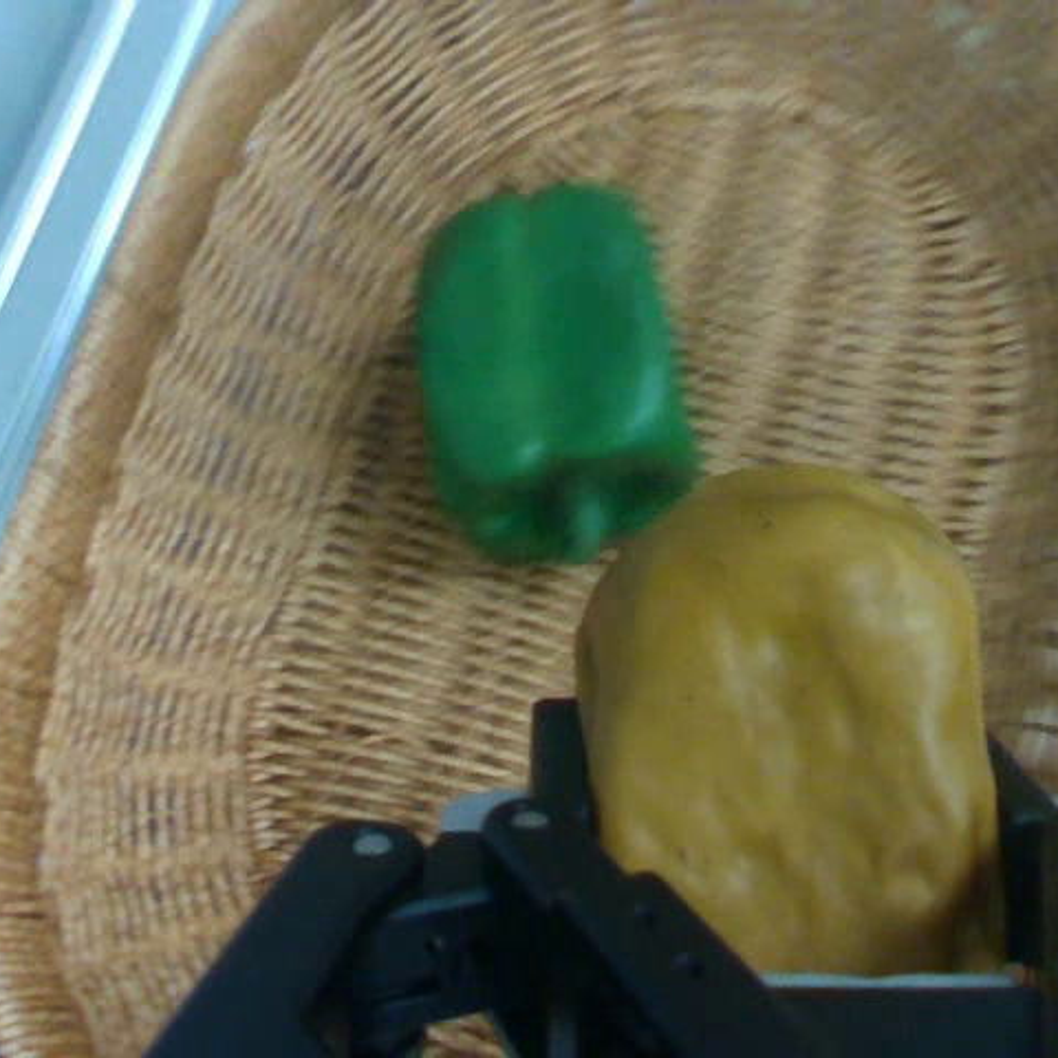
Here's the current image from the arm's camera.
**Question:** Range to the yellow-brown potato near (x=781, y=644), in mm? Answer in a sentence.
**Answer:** The yellow-brown potato near (x=781, y=644) sits 145 mm from the camera.

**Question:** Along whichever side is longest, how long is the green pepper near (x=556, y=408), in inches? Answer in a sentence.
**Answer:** The physical length of the green pepper near (x=556, y=408) comes to roughly 3.5 in.

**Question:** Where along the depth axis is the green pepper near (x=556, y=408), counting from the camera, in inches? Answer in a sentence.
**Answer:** From where the picture was taken, the green pepper near (x=556, y=408) is about 11.4 in away.

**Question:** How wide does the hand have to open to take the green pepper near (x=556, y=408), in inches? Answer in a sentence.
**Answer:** To grasp the green pepper near (x=556, y=408), the gripper must open about 2.2 in.

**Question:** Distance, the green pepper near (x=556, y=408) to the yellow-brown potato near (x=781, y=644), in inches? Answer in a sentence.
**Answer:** The segment joining the green pepper near (x=556, y=408) and the yellow-brown potato near (x=781, y=644) has a length of 6.0 in.

